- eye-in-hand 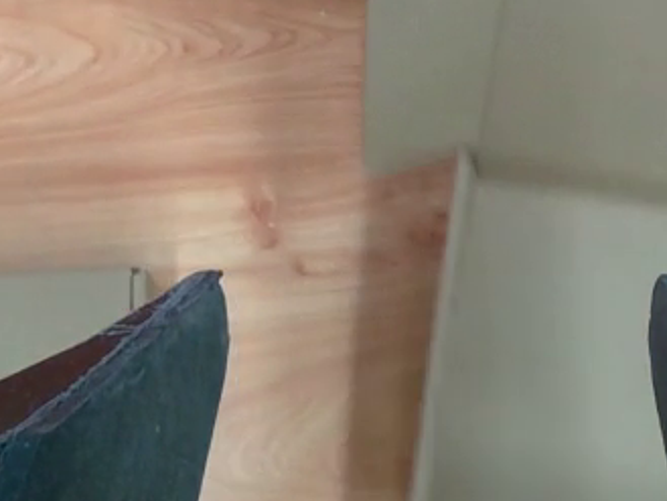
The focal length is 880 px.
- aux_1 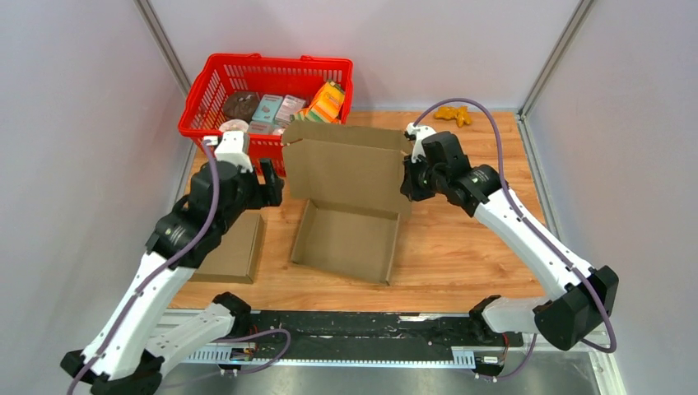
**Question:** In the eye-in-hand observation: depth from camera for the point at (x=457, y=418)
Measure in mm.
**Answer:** 431 mm

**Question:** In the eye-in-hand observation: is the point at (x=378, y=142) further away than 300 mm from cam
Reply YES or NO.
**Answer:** YES

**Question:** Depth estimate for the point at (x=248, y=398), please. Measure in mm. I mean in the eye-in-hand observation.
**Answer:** 435 mm

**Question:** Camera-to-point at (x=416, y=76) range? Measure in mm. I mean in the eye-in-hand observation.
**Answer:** 328 mm

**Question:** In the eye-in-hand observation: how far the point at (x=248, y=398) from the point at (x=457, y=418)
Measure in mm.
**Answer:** 101 mm

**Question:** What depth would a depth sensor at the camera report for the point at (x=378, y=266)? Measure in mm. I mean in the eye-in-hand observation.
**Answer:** 451 mm

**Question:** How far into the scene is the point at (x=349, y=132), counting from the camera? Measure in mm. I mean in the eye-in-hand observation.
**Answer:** 463 mm

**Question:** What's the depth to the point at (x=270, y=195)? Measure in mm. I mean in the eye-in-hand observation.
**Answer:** 454 mm

